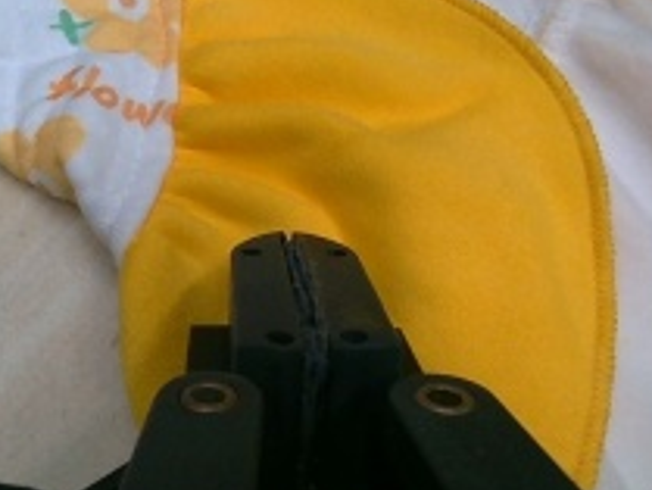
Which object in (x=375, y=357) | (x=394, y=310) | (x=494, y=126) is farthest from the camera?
(x=494, y=126)

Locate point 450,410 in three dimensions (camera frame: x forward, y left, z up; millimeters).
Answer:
(72, -13, -17)

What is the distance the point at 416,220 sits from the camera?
103mm

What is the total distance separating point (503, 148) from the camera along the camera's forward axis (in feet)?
0.387

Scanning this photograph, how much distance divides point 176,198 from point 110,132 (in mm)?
16

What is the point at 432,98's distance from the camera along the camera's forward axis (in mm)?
124

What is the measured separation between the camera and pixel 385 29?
13.3 centimetres

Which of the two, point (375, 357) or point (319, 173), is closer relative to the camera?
point (375, 357)

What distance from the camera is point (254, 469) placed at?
0.060 meters

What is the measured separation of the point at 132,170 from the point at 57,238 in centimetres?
1.9

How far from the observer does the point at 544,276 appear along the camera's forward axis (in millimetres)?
105

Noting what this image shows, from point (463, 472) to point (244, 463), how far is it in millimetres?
20

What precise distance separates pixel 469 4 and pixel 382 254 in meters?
0.060

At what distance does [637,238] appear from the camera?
0.132 metres

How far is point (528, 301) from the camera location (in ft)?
0.337

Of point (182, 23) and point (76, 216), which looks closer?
point (76, 216)

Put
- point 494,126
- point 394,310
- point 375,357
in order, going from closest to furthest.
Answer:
point 375,357 < point 394,310 < point 494,126

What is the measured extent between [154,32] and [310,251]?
2.58 inches

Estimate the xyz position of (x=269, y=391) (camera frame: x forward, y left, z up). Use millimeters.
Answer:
(78, 7, -17)

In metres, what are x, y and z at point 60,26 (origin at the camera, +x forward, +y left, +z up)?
(0.132, 0.054, 0.044)

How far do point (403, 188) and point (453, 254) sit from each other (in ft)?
0.041

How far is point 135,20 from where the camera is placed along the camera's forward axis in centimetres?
13.6
